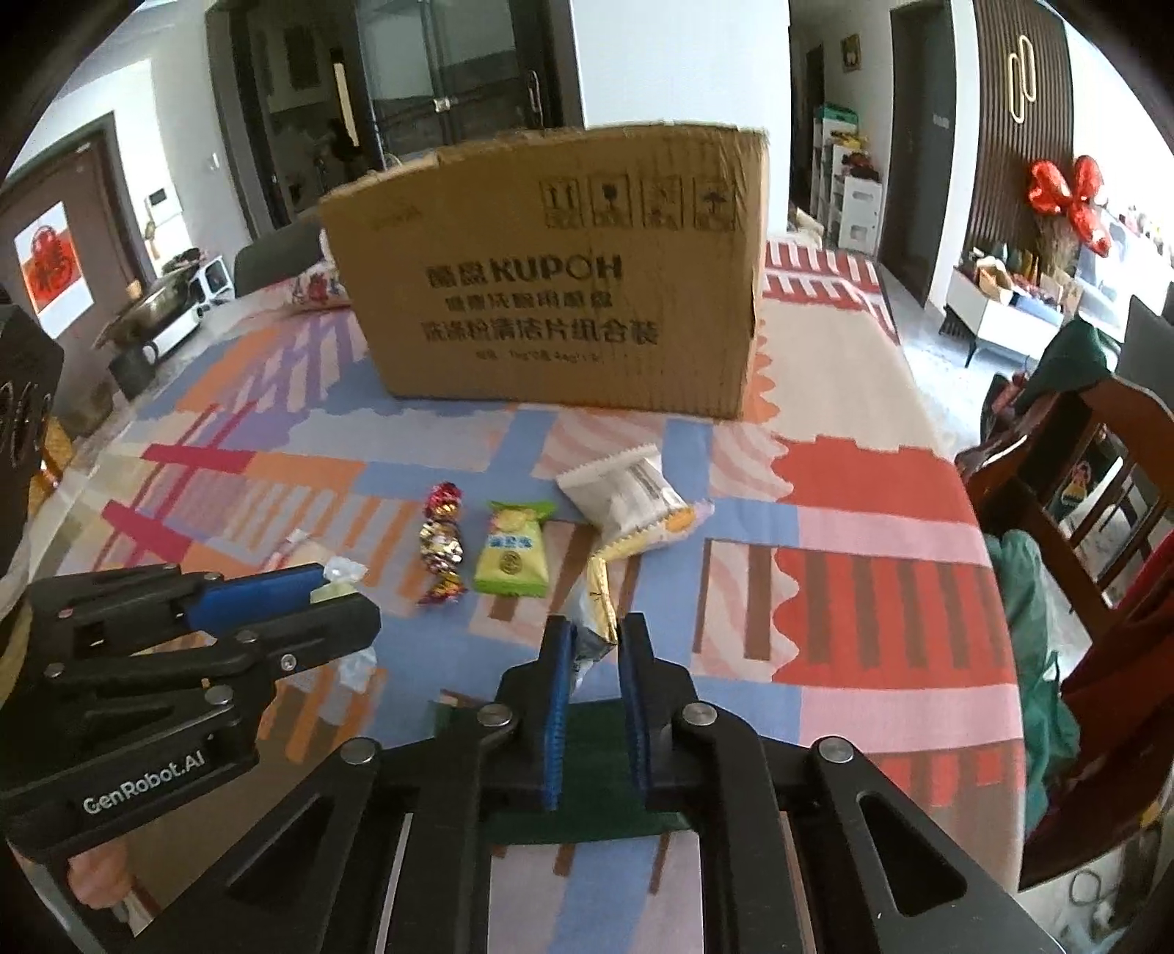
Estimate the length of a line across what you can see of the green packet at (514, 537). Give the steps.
Actual size ~ 4.0 cm
Edge pixels: (510, 595), (517, 503)
Size in the image = sqrt((517 - 510)**2 + (595 - 503)**2) = 92 px
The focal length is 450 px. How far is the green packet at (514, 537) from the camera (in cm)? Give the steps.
Depth = focal length * actual size / size in the image = 450 * 4.0 / 92 = 19.6 cm
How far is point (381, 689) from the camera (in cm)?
15.4
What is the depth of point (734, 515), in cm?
19.4
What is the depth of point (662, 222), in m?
0.159
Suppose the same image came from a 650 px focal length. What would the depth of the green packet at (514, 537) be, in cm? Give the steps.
Depth = focal length * actual size / size in the image = 650 * 4.0 / 92 = 28.3 cm
